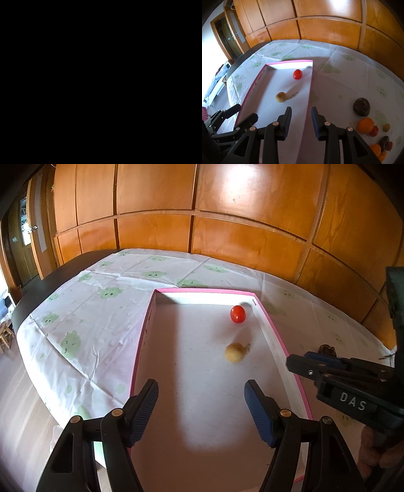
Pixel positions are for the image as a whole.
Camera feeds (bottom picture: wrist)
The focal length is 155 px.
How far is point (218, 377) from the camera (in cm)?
18.4
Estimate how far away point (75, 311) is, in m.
0.248
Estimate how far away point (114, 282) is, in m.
0.324
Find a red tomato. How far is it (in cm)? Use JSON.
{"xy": [238, 314], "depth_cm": 24.0}
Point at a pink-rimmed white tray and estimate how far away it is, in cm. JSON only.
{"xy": [141, 337], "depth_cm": 18.2}
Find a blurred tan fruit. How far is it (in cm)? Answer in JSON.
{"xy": [234, 353], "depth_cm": 18.5}
